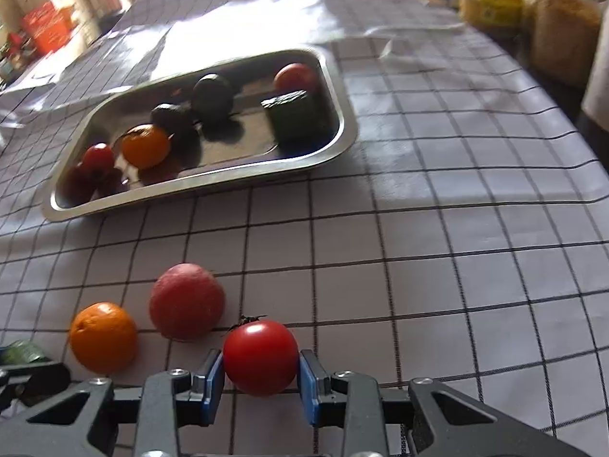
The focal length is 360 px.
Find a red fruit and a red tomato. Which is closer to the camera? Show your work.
Red fruit: pixel (187, 298), depth ≈ 17.1 cm
Red tomato: pixel (260, 353), depth ≈ 12.4 cm
Compare the depths: 12.4 < 17.1
Answer: red tomato
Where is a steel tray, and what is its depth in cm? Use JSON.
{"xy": [244, 152], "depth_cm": 27.2}
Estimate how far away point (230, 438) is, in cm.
16.1
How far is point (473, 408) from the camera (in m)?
0.068
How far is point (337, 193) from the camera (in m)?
0.227
